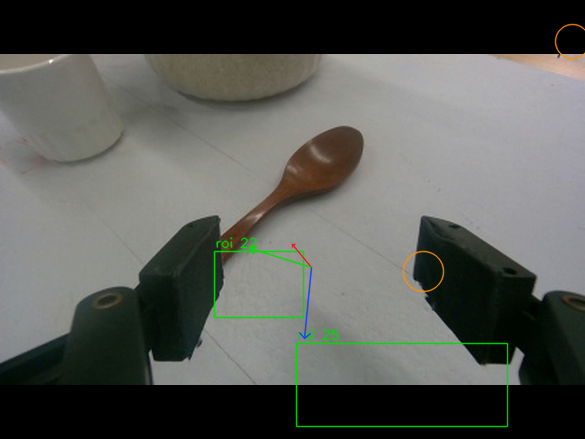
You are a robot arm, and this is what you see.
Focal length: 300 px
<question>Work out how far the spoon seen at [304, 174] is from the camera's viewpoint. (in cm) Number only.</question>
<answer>19.4</answer>
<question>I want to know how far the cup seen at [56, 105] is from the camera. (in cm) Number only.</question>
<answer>18.3</answer>
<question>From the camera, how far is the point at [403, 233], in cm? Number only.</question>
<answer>18.1</answer>
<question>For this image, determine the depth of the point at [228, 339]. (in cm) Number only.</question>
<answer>14.4</answer>
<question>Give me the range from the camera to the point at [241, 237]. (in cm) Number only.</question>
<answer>17.2</answer>
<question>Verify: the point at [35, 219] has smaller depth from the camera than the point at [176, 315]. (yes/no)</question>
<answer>No</answer>
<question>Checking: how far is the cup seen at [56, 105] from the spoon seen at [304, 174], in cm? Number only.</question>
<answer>15.9</answer>
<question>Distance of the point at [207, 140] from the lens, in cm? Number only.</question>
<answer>23.6</answer>
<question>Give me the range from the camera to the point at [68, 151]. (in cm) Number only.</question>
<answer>20.6</answer>
